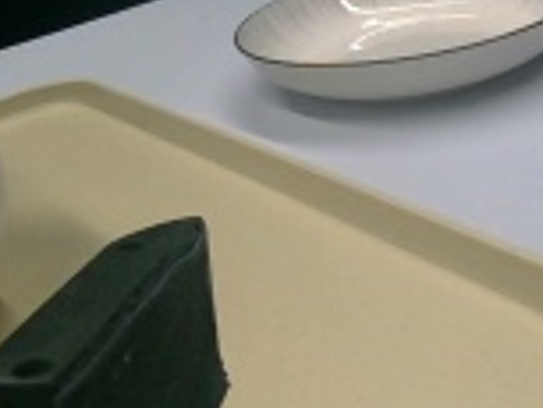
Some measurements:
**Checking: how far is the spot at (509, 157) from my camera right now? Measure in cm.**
Approx. 28.2 cm.

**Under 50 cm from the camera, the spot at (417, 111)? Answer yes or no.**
Yes.

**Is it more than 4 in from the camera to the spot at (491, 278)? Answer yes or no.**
Yes.

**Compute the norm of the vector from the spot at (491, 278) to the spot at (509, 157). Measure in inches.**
Approx. 3.4 in.

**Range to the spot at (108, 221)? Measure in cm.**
Approx. 30.9 cm.

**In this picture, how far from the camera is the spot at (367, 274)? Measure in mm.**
Approx. 233 mm.

